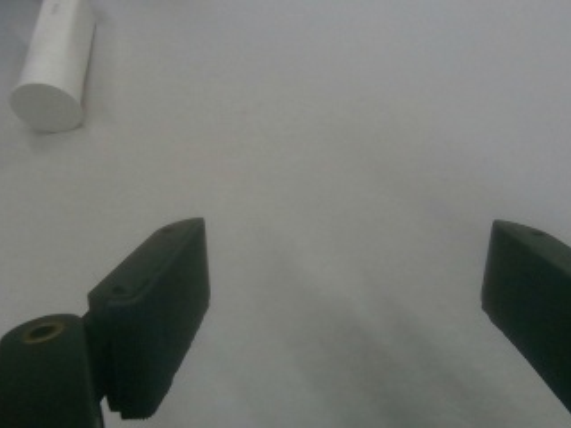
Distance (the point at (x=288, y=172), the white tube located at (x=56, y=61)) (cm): 12
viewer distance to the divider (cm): Divider not found.
